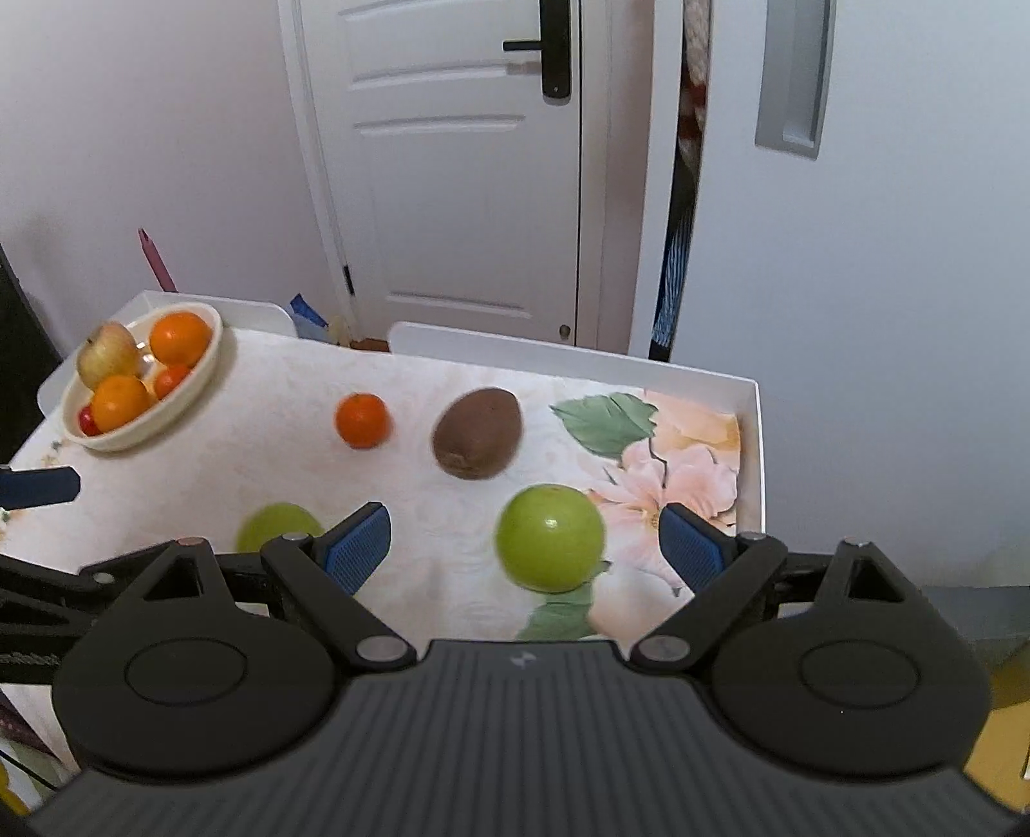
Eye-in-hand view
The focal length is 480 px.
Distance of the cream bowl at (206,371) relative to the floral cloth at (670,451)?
0.371 meters
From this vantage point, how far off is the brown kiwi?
0.275 meters
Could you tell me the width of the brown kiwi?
0.055 meters
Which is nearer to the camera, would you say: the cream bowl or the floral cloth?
the floral cloth
